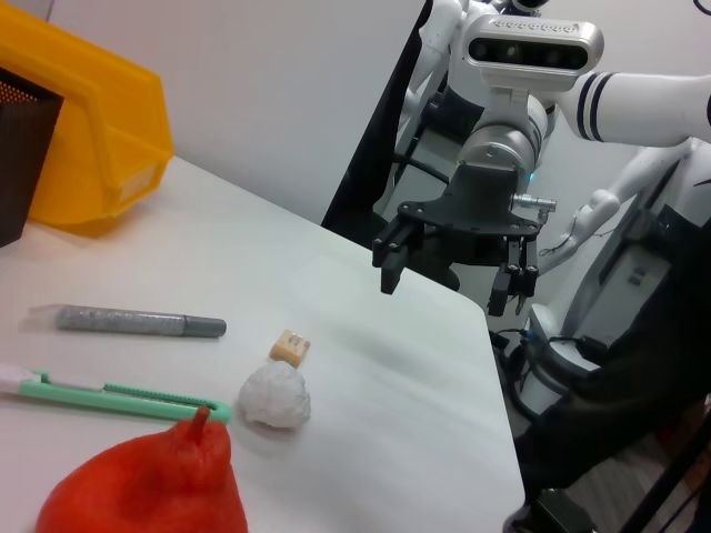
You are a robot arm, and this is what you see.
depth at the surface at 654,374:
137.5 cm.
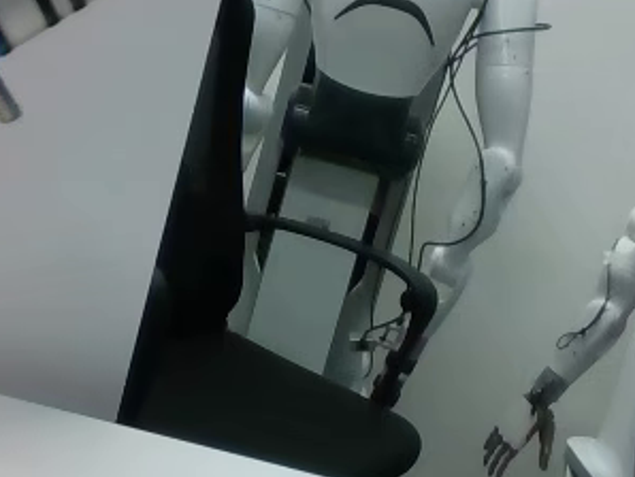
depth at the surface at 58,47:
80.5 cm.
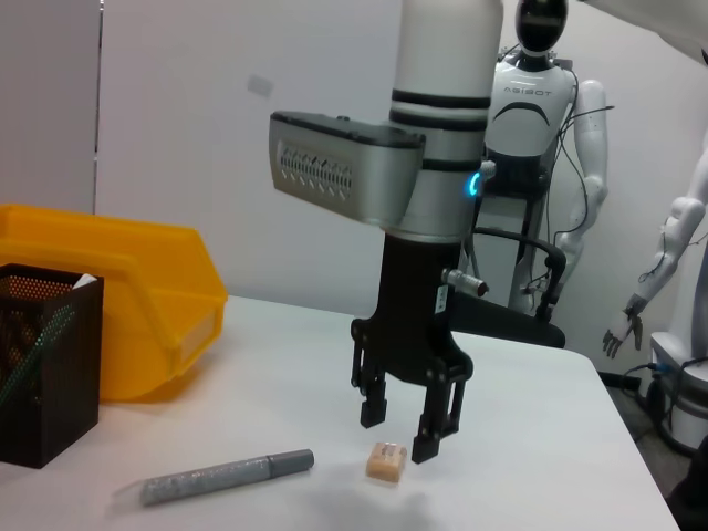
depth at the surface at 58,240:
61.9 cm.
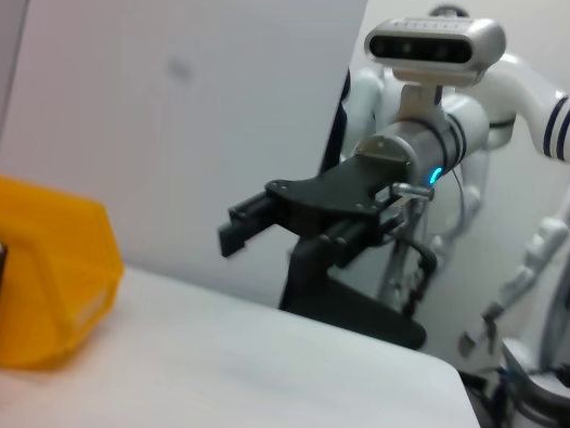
depth at the trash can at 41,269:
48.2 cm.
